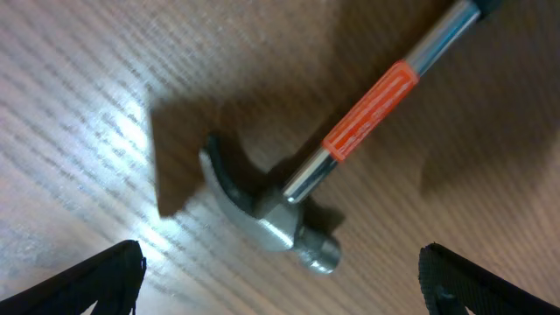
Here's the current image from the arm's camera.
Question: In three-dimensional space, how far apart are point (547, 143) and point (407, 14)?
Answer: 82 millimeters.

Question: Now find how far point (229, 16) is from point (60, 66).
Answer: 55 millimeters.

Question: Camera distance of point (547, 143)?
Answer: 114 millimeters.

Question: Depth-wise, point (445, 263) or point (462, 236): which comes first?
Answer: Point (445, 263).

Question: Looking at this photo, what's the depth of point (229, 16)?
Answer: 86 millimeters.

Question: I want to know how far point (462, 236) is from point (135, 39).
Answer: 152 millimeters.

Question: Looking at this photo, what's the depth of point (135, 39)?
Answer: 86 millimeters.

Question: what depth is point (60, 66) at
Answer: 87 millimeters.

